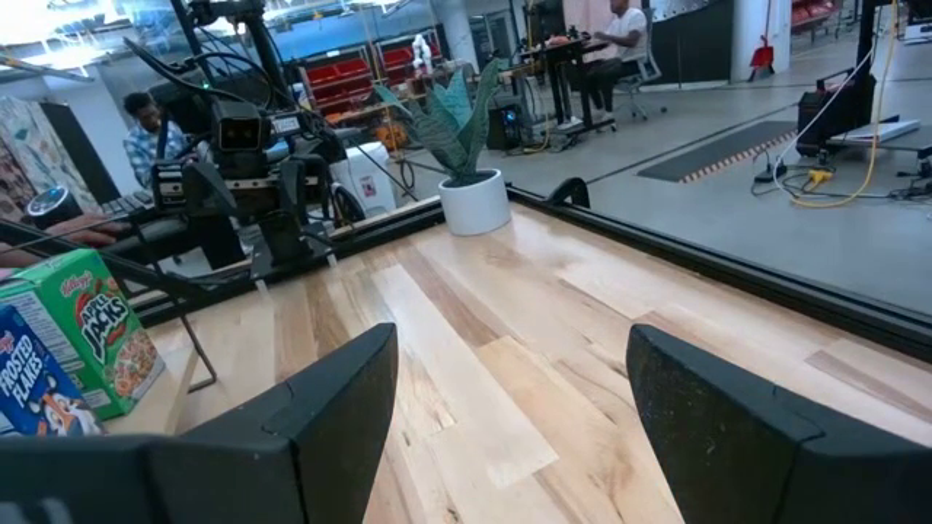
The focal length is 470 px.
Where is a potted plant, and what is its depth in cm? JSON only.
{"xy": [447, 124], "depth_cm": 65.6}
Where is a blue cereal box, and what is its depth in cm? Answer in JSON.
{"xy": [44, 406], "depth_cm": 26.5}
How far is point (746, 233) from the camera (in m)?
2.497
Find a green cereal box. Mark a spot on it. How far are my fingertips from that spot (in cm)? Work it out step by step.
Where the fingertips would meet: pixel (518, 346), depth ≈ 10.9 cm
Green cereal box: pixel (63, 293), depth ≈ 34.7 cm
Ahead = object depth − fingertip depth = 34.7 − 10.9 = 23.8 cm
Right of the fingertips ≈ -31.5 cm
Down from the fingertips ≈ 0.2 cm
Straight-line distance = √(ahead² + right² + down²) = √(23.8² + (-31.5)² + 0.2²) = 39.5 cm
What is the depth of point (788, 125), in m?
4.116
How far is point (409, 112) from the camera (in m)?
0.663
